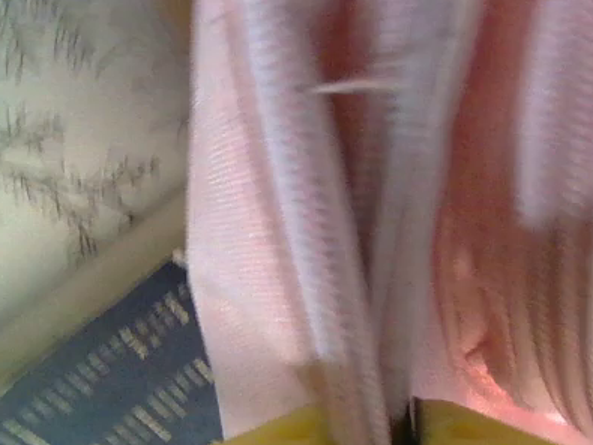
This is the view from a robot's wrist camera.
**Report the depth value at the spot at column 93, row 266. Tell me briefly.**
Looking through the camera, the spot at column 93, row 266 is about 17.1 centimeters away.

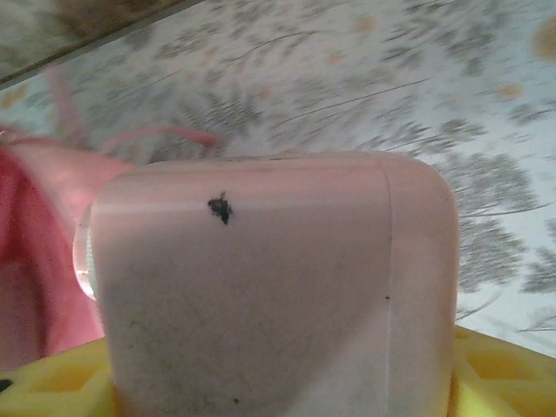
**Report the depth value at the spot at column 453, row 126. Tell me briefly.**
Looking through the camera, the spot at column 453, row 126 is about 27.4 centimeters away.

